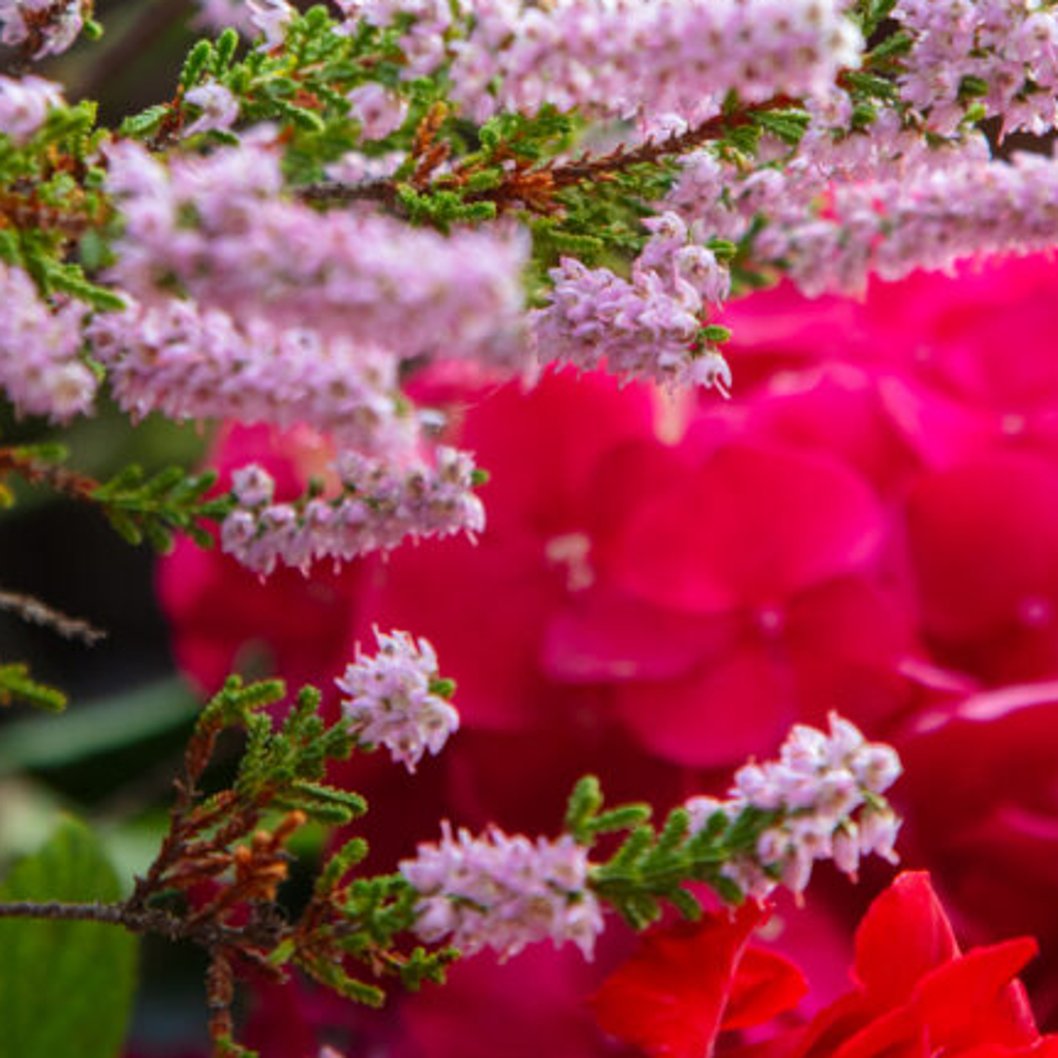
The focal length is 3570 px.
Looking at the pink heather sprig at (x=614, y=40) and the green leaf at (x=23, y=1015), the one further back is the green leaf.
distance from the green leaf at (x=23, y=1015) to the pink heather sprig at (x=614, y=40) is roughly 10.8 centimetres
